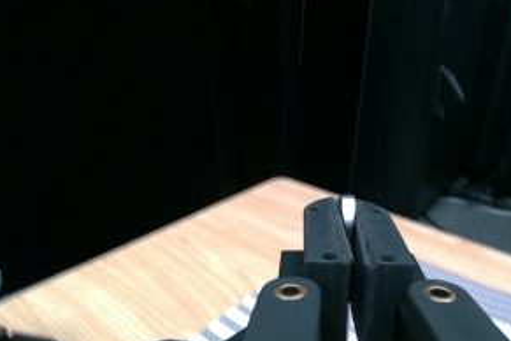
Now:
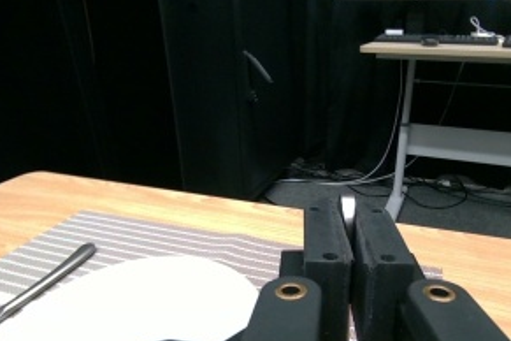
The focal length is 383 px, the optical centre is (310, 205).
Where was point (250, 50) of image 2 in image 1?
[447, 64]
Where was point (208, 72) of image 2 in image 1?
[399, 85]
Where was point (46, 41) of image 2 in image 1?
[266, 46]
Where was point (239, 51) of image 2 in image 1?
[436, 65]
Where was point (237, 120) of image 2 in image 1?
[419, 135]
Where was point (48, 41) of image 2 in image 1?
[267, 47]
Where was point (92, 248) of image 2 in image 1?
hidden
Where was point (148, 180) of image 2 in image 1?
[321, 180]
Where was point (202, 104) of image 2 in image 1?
[387, 115]
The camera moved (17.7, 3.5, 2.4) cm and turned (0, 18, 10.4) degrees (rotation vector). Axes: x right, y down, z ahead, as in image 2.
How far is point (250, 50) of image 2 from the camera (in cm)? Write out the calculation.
Match in image 1: (447, 64)
Lens distortion: small
Without the rotation = (447, 64) rotated by (0, -18, -10.4) degrees = (296, 60)
Shift in x = 296 - 250 = 46 px
Pixels from centre = 296 - 310 = -14 px
Depth = (focal length * move right - pixels from centre * move ahead) / shift = (383 * 17.7 - (-14) * 2.4) / 46 = (6779.1 - (-33.6)) / 46 = 6812.7 / 46 = 148.1 cm
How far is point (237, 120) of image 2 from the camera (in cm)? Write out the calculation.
Match in image 1: (419, 135)
Lens distortion: small
Without the rotation = (419, 135) rotated by (0, -18, -10.4) degrees = (283, 130)
Shift in x = 283 - 237 = 46 px
Pixels from centre = 283 - 310 = -27 px
Depth = (focal length * move right - pixels from centre * move ahead) / shift = (383 * 17.7 - (-27) * 2.4) / 46 = (6779.1 - (-64.8)) / 46 = 6843.9 / 46 = 148.8 cm
